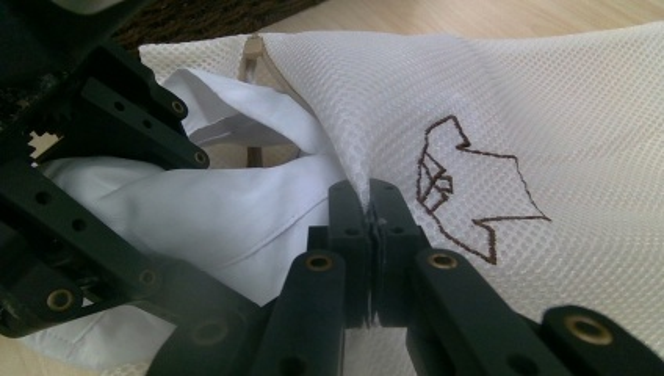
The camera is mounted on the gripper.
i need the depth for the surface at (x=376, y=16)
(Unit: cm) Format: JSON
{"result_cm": 29.0}
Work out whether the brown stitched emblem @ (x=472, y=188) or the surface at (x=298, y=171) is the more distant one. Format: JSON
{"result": "brown stitched emblem @ (x=472, y=188)"}
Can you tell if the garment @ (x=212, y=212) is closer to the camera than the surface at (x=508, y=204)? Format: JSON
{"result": true}
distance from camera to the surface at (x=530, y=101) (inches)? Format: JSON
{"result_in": 8.8}
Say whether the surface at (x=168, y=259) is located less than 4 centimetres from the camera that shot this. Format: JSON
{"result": false}
